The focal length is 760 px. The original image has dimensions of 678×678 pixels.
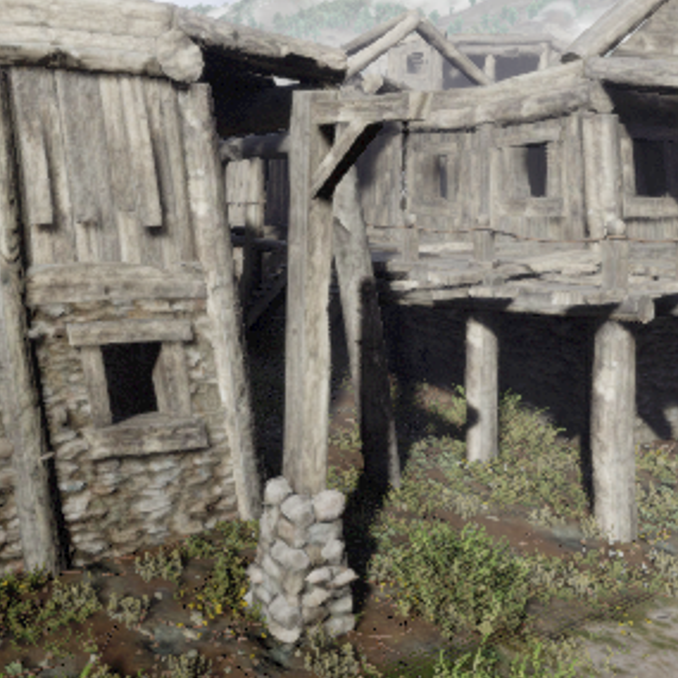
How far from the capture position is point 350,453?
11732 millimetres

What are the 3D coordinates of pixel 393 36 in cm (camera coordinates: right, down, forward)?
(151, -863, 2135)

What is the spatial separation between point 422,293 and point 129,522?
5.90m

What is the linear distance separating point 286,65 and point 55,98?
2922 mm

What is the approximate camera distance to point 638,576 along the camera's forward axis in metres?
8.87

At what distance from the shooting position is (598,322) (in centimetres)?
976

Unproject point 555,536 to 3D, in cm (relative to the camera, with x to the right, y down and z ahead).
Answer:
(231, 213, 984)

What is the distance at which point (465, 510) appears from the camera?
33.6ft

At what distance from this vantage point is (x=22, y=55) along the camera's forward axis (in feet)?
22.7

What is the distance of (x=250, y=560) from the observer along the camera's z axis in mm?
8511

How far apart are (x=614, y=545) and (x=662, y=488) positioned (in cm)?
238

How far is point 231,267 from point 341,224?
1725 mm

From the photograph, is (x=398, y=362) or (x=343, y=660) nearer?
(x=343, y=660)

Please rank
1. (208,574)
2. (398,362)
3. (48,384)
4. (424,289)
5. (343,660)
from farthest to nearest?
(398,362) > (424,289) > (208,574) > (48,384) > (343,660)

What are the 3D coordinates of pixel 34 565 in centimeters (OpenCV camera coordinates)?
(-308, 225, 762)

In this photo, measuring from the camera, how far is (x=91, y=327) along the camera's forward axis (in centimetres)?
771

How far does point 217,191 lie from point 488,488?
17.8ft

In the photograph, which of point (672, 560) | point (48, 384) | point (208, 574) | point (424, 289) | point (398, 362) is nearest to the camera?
point (48, 384)

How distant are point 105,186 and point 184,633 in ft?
14.3

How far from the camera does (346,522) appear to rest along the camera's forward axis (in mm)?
9595

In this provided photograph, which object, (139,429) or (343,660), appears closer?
(343,660)

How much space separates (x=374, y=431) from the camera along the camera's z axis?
33.8ft
